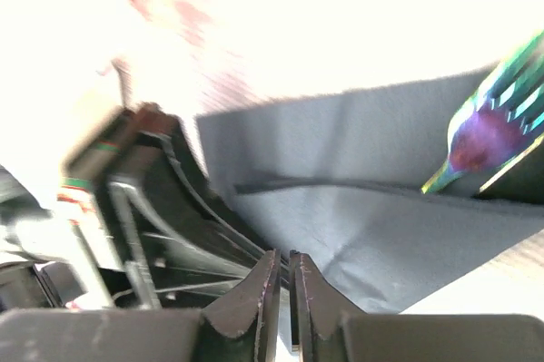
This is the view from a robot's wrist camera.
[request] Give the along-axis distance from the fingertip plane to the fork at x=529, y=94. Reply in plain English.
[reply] In the pointing direction, the distance still to close between the jaws and the fork at x=529, y=94 is 0.015 m.
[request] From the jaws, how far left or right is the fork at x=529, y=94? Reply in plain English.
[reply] Seen from the wrist camera, the fork at x=529, y=94 is offset from the fingertips by 0.075 m to the right.
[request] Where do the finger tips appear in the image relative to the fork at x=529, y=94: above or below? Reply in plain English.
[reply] The finger tips appear below the fork at x=529, y=94 in the image.
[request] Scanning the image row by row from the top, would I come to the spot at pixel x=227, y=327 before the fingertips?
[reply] No.
